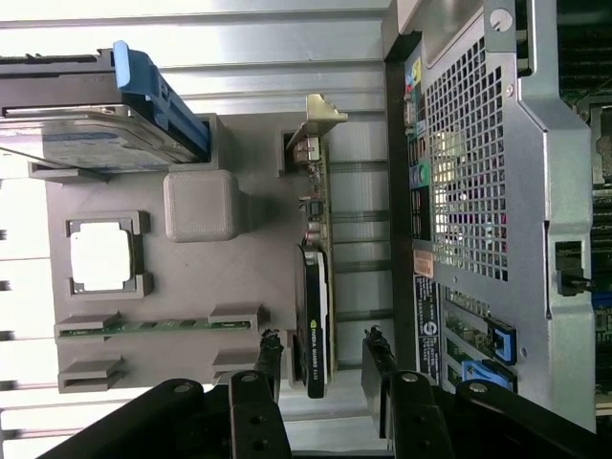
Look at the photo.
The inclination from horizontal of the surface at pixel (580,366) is 3 degrees.
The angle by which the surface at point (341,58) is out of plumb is 90 degrees.
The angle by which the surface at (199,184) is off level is 6 degrees.
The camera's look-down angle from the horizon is 86 degrees.
